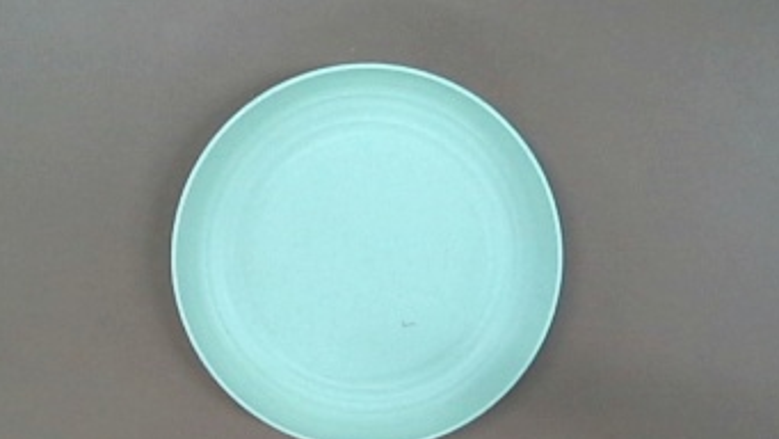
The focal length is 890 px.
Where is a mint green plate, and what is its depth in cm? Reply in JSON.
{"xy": [366, 243], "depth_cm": 52.4}
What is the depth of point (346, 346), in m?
0.537
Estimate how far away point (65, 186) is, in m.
0.526
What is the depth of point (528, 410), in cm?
55.3
